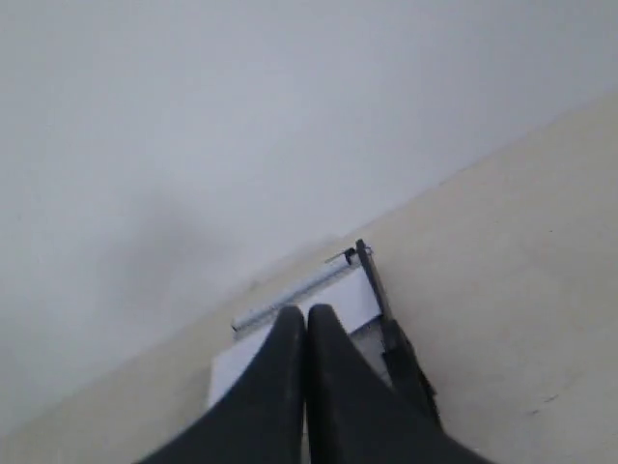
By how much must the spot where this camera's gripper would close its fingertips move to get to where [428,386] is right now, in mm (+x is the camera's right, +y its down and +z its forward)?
(94, 103, 250)

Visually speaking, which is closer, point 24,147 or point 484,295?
point 484,295

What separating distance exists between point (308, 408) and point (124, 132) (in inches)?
23.66

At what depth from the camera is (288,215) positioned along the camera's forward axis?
27.08 inches

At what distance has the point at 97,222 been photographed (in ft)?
2.244

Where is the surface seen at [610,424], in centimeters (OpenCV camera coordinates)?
(18.2, 12.8, 28.7)

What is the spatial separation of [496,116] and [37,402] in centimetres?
85.3

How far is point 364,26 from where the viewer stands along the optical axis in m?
0.589

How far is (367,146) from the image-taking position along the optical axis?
2.134 ft

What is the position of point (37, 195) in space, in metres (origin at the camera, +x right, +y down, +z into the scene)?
(-0.374, -0.022, 0.665)

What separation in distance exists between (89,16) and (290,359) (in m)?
0.609

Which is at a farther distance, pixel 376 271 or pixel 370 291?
pixel 376 271

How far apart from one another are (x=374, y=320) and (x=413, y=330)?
0.046m

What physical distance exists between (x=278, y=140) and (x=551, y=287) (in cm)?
37.8

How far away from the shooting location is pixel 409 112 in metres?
0.634

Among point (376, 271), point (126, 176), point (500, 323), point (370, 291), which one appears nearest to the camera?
point (500, 323)

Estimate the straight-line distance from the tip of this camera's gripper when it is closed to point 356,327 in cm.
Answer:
33.3

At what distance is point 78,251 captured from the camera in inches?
27.59

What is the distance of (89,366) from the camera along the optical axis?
78.2 centimetres

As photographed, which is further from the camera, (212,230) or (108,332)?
(108,332)

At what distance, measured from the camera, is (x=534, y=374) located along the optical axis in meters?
0.344

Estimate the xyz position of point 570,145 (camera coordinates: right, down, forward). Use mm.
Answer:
(312, -79, 570)

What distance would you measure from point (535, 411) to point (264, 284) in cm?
46.4

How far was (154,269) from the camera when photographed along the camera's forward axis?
71.6 centimetres

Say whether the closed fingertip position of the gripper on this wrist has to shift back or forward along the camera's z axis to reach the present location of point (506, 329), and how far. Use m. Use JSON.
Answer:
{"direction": "forward", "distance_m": 0.273}

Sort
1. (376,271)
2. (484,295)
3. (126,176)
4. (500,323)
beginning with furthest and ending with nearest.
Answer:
1. (126,176)
2. (376,271)
3. (484,295)
4. (500,323)

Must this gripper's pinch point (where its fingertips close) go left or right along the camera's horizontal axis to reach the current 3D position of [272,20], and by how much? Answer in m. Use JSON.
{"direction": "left", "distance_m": 0.042}
